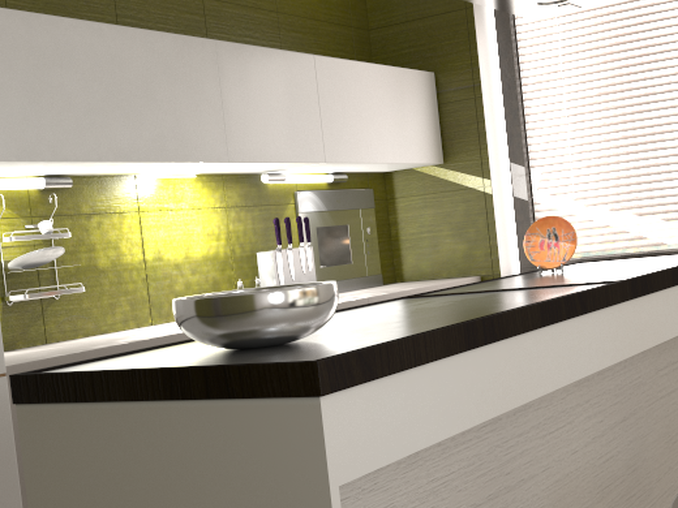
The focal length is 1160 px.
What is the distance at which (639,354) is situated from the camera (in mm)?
3678

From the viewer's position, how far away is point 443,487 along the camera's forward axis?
247 cm

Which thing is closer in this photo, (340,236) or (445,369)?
(445,369)

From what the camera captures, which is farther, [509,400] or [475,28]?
[475,28]

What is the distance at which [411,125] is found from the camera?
5263 millimetres

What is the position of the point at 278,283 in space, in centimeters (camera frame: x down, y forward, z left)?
(12, 458, 24)

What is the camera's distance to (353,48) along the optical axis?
219 inches

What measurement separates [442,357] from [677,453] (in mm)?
2174

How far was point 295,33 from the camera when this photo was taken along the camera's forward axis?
512 cm

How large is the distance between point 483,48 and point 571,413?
2703mm

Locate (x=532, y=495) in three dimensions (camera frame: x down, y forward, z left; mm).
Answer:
(602, 2871, -481)

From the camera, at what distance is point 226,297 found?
2.02 m

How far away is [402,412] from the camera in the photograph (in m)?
1.92

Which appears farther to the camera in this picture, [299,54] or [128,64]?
[299,54]

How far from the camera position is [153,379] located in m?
1.88

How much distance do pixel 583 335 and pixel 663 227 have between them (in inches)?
106

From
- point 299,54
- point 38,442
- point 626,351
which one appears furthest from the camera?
point 299,54

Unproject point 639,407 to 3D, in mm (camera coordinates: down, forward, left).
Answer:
(481, 3637, -940)

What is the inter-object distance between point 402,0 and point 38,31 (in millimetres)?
2601

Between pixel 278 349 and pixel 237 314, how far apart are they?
10cm

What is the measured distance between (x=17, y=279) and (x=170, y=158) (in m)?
0.63

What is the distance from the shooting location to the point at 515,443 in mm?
2809

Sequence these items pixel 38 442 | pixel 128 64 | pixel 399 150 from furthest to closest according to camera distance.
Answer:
pixel 399 150, pixel 128 64, pixel 38 442
